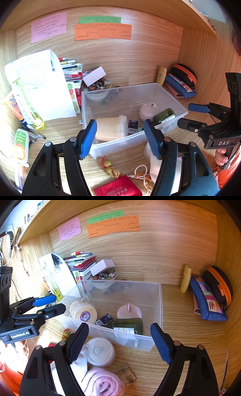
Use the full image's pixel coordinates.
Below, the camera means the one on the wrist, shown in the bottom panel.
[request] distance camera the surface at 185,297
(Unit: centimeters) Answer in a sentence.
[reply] From the viewpoint of this photo, the surface at 185,297 is 27.2 cm away.
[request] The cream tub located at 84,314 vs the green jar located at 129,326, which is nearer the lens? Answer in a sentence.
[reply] Comparing how far the cream tub located at 84,314 and the green jar located at 129,326 are from the camera, the nearer is the green jar.
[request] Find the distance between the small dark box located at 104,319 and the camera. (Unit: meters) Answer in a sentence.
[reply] The estimated depth of the small dark box located at 104,319 from the camera is 0.247 m.
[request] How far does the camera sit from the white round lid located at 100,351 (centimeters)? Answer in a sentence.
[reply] From the lens, the white round lid located at 100,351 is about 16.2 cm away.
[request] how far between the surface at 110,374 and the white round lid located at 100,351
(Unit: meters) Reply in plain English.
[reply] Straight-line distance, the surface at 110,374 to the white round lid located at 100,351: 0.051 m.
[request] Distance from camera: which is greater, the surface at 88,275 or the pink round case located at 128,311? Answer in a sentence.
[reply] From the camera's viewpoint, the farther of the surface at 88,275 and the pink round case located at 128,311 is the surface at 88,275.
